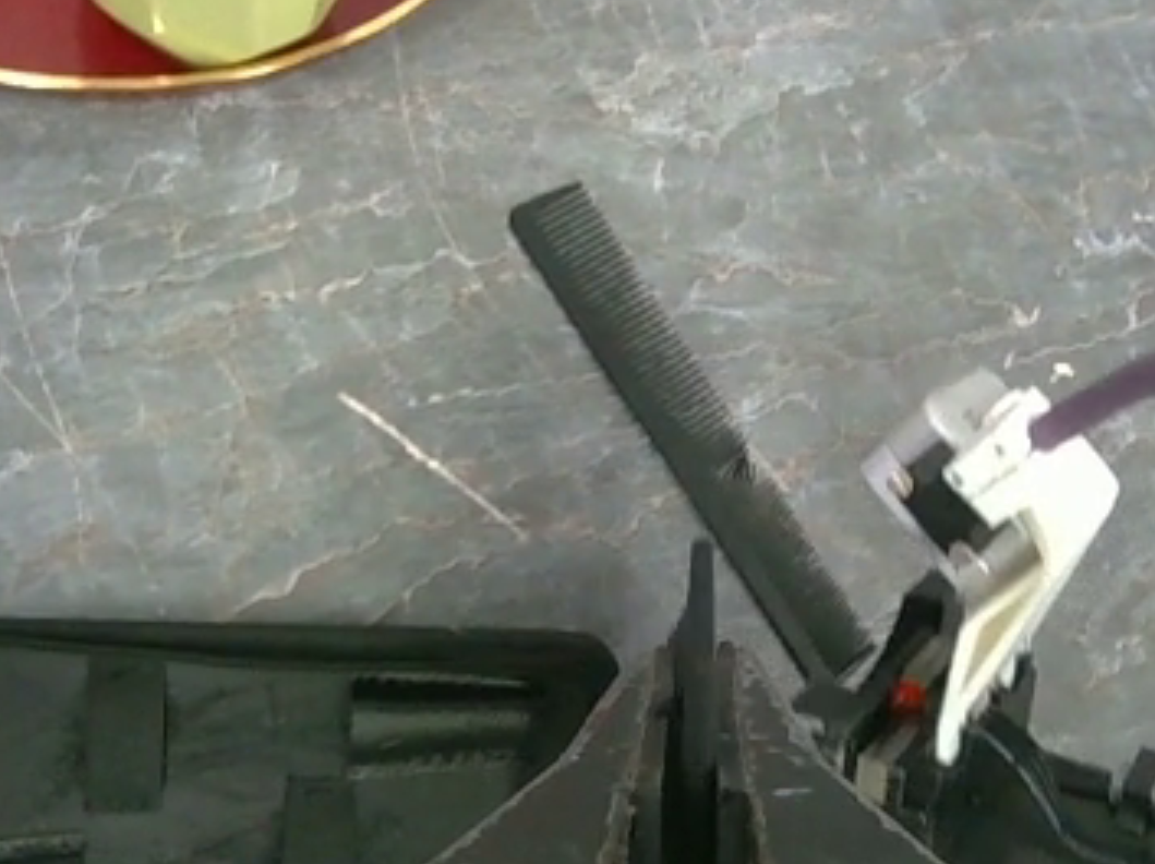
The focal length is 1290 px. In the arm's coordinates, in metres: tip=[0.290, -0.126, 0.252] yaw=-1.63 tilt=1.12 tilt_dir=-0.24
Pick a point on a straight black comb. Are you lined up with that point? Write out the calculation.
Straight black comb: pixel (685, 436)
Spot straight below the gripper: (433, 747)
Error right in the picture: about 0.079 m
Error up in the picture: about 0.099 m
Picture right, in the arm's axes = (cos(yaw), sin(yaw)) = (cos(-1.63), sin(-1.63)) = (-0.059, -0.998)
Picture up, in the arm's axes = (-sin(yaw), cos(yaw)) = (0.998, -0.059)
Move = error right * picture right + error up * picture up = 0.079 * (-0.059, -0.998) + 0.099 * (0.998, -0.059) = (0.094, -0.085) m
Goal = tip + move = (0.290, -0.126) + (0.094, -0.085) = (0.384, -0.211) m
Distance to move = sqrt(0.094^2 + (-0.085)^2) = 0.127 m
Lined up (within 0.02 m)? 0.127 >= 0.02, so no
